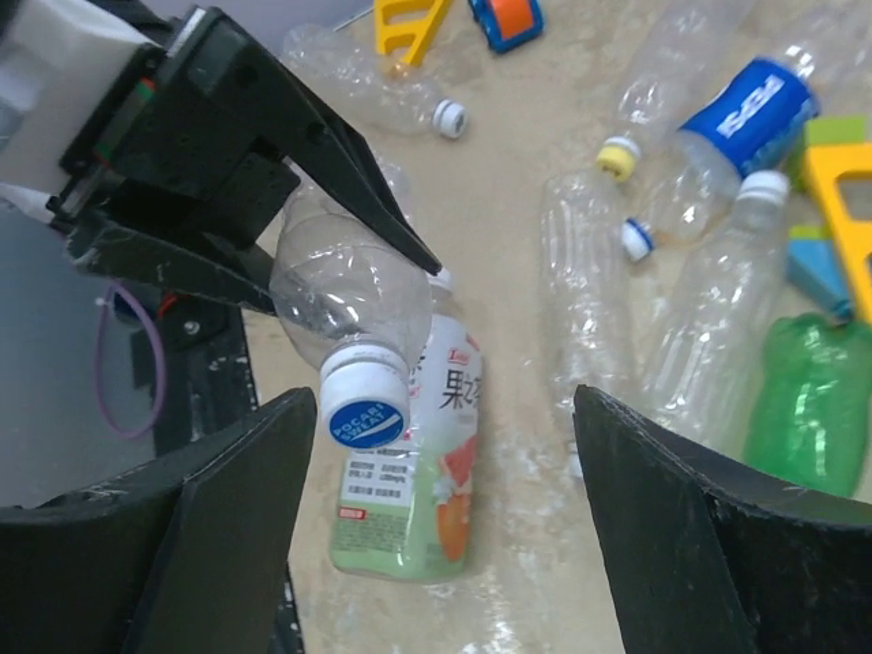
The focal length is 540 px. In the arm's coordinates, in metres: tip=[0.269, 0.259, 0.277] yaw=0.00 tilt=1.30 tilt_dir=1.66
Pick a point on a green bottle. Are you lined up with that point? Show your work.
Green bottle: at (810, 418)
Spot straight below the gripper: (558, 502)
Gap right in the picture ≈ 0.150 m
Gap up in the picture ≈ 0.033 m
Picture right, in the arm's axes = (cos(yaw), sin(yaw)) = (cos(0.00), sin(0.00)) = (1.000, 0.000)
Picture up, in the arm's axes = (-sin(yaw), cos(yaw)) = (0.000, 1.000)
Move = gap right · picture right + gap up · picture up = 0.150 · (1.000, 0.000) + 0.033 · (0.000, 1.000) = (0.150, 0.033) m
New position = tip + move = (0.269, 0.259) + (0.150, 0.033) = (0.419, 0.292) m
Length of the move = √(0.150² + 0.033²) = 0.154 m
Lined up (within 0.02 m)? 0.154 ≥ 0.02, so no
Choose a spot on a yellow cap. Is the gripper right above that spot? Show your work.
Yellow cap: at (619, 156)
Spot straight below the gripper: (558, 502)
Gap right in the picture ≈ 0.074 m
Gap up in the picture ≈ 0.245 m
Picture right, in the arm's axes = (cos(yaw), sin(yaw)) = (cos(0.00), sin(0.00)) = (1.000, 0.000)
Picture up, in the arm's axes = (-sin(yaw), cos(yaw)) = (0.000, 1.000)
Move = gap right · picture right + gap up · picture up = 0.074 · (1.000, 0.000) + 0.245 · (0.000, 1.000) = (0.074, 0.245) m
New position = tip + move = (0.269, 0.259) + (0.074, 0.245) = (0.343, 0.504) m
Length of the move = √(0.074² + 0.245²) = 0.256 m
Lined up (within 0.02 m)? 0.256 ≥ 0.02, so no
